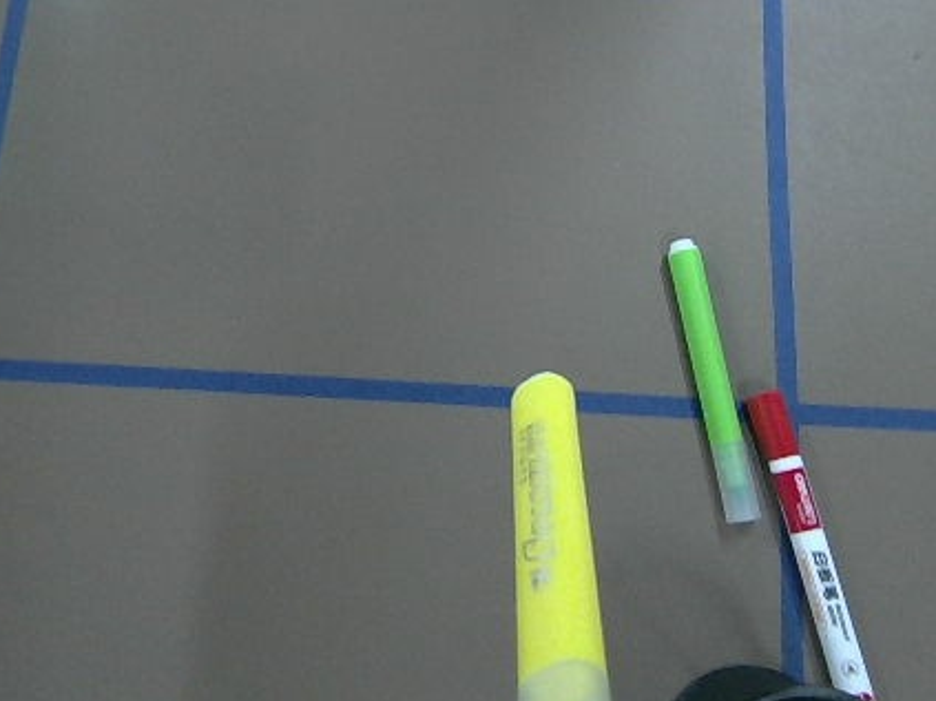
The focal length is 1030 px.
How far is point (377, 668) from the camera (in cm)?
45.9
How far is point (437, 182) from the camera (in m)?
0.516
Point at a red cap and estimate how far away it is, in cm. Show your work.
Pixel: (773, 430)
Edges: (763, 395), (781, 457)
Apparent span = √((781 - 763)² + (457 - 395)²) = 65 px
Real span ≈ 2.9 cm
Distance from the camera = focal length · real span / apparent span = 1030 · 2.9 / 65 = 46.0 cm
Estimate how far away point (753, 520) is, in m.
0.475
